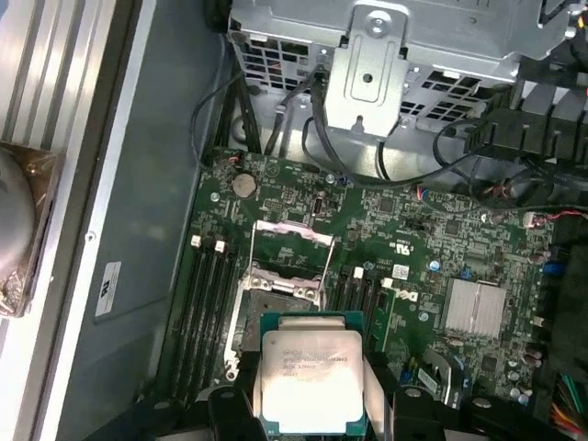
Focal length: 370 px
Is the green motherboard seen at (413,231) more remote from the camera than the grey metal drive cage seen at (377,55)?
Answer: Yes.
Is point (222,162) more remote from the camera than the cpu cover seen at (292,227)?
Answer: Yes.
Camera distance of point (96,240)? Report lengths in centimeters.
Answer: That's 16.7 centimeters.
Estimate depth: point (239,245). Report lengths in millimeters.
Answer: Point (239,245) sits about 313 millimeters away.
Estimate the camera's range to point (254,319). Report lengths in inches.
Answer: 12.1 inches.
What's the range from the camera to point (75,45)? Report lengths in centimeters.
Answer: The depth is 35.1 centimeters.
